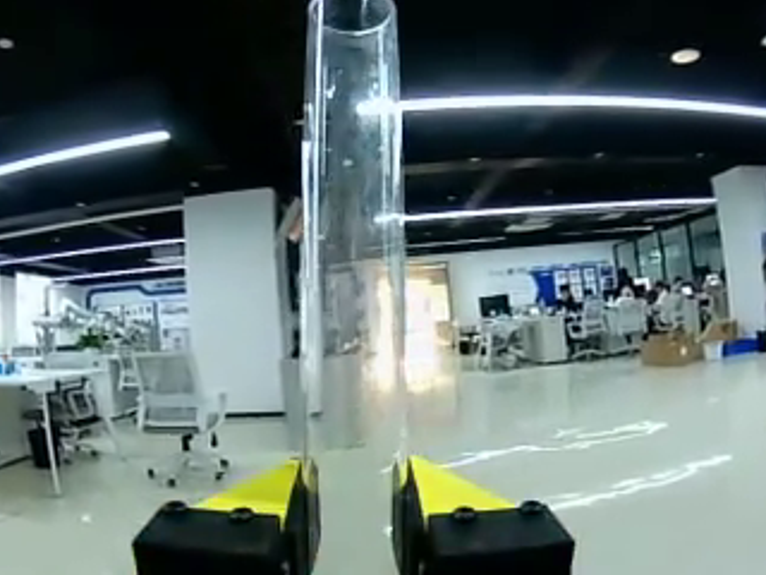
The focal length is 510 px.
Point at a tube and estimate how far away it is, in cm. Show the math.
Position in the image: (355, 188)
Endpoints: (305, 399), (403, 398)
Size in the image = sqrt((403 - 305)**2 + (399 - 398)**2) = 98 px
Actual size ~ 2.0 cm
Distance from the camera = focal length * actual size / size in the image = 510 * 2.0 / 98 = 10.4 cm
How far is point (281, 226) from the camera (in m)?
5.498
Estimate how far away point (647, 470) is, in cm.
250.2
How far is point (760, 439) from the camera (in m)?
2.479
